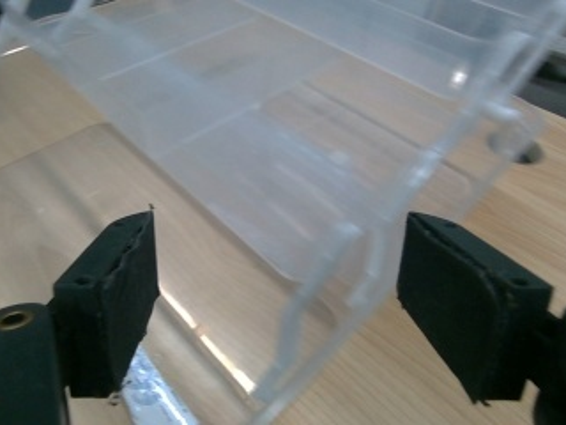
Could you tell me how far apart the surface at (x=253, y=268) and the surface at (x=299, y=326) really are (cm)?
About 5.3 cm.
Could you tell me how far apart the surface at (x=137, y=153) and the surface at (x=177, y=114) really are (cm)?
About 6.7 cm.
Could you tell me how far apart the surface at (x=434, y=179) and the surface at (x=138, y=363) really are (cm)?
About 28.6 cm.
What's the depth of the surface at (x=253, y=268) in this frame (cm)?
About 27.9 cm.
I'd like to know which is nearer the camera: the surface at (x=138, y=363) or the surface at (x=137, y=153).
The surface at (x=138, y=363).
camera to the surface at (x=434, y=179) distance pls
Give it in cm.
About 35.9 cm.
Taking 11 cm as the threshold, is the surface at (x=299, y=326) beyond it from the camera?
Yes.
How far is the surface at (x=177, y=114) from where the picture was taken (cm)?
About 38.5 cm.
